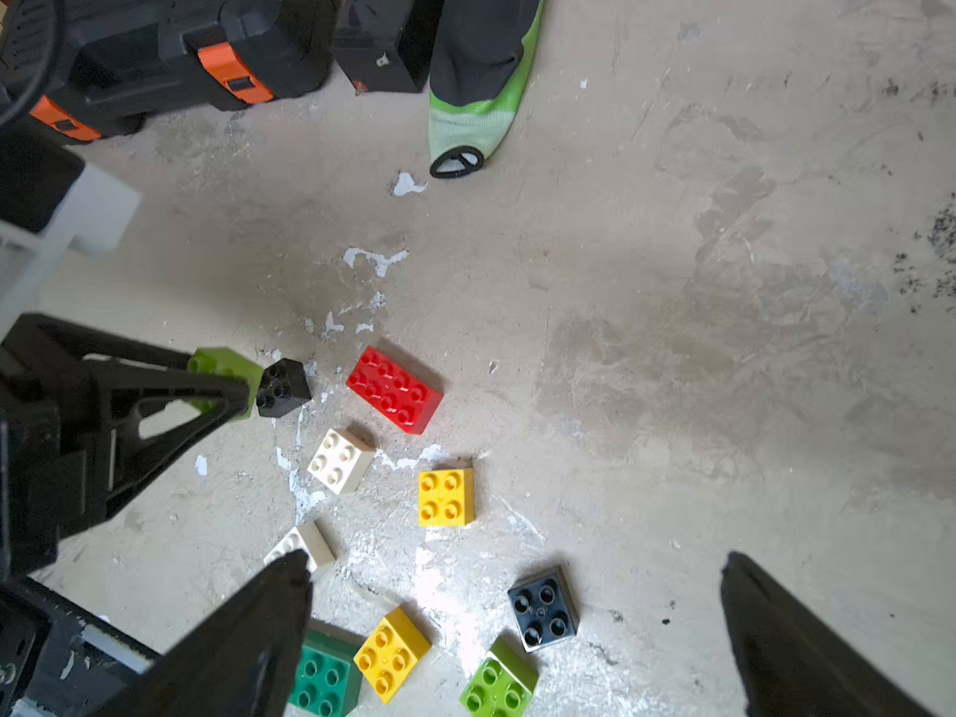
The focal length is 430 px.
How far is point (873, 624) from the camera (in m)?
0.22
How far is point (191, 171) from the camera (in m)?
0.43
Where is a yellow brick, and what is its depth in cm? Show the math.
Position in the image: (392, 653)
Edge pixels: (369, 637), (412, 671)
Span in the image = √((412 − 369)² + (671 − 637)²) = 55 px
Physical span ≈ 3.2 cm
Distance from the camera = focal length × physical span ÷ span in the image = 430 × 3.2 ÷ 55 = 25.0 cm
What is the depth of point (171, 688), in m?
0.06
